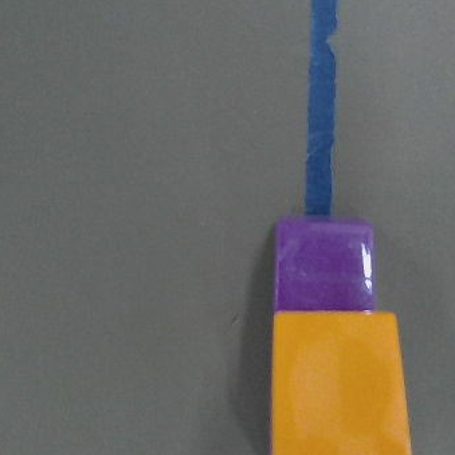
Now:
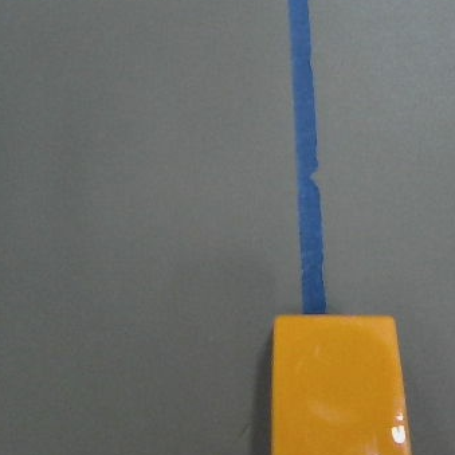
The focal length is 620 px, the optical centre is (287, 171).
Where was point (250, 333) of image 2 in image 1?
[245, 220]
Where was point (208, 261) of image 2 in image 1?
[200, 135]
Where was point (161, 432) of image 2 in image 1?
[146, 317]
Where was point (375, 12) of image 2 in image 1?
out of view
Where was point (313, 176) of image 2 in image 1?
[330, 40]
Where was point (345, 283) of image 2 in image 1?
[357, 172]
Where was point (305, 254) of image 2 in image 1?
[313, 134]
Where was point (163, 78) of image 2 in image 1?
out of view
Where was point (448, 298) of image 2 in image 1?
out of view
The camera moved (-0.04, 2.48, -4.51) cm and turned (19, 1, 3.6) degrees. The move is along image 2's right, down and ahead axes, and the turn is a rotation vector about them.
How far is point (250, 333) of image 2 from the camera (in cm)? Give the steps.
Match in image 1: (245, 220)
Lens distortion: small
With the camera's turn undone = (245, 220) rotated by (-19, -1, -3.6) degrees = (240, 444)
Shift in y = 444 - 333 = 111 px
Pixels from centre = 444 - 171 = 273 px
Depth = (focal length · move down - pixels from centre · move ahead) / shift = (620 · 2.48 - 273 · (-4.51)) / 111 = (1537.6 - (-1231.23)) / 111 = 2768.83 / 111 = 24.9 cm
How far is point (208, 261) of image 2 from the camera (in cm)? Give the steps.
Match in image 1: (200, 135)
Lens distortion: small
With the camera's turn undone = (200, 135) rotated by (-19, -1, -3.6) degrees = (190, 351)
Shift in y = 351 - 261 = 90 px
Pixels from centre = 351 - 171 = 180 px
Depth = (focal length · move down - pixels from centre · move ahead) / shift = (620 · 2.48 - 180 · (-4.51)) / 90 = (1537.6 - (-811.8)) / 90 = 2349.4 / 90 = 26.1 cm
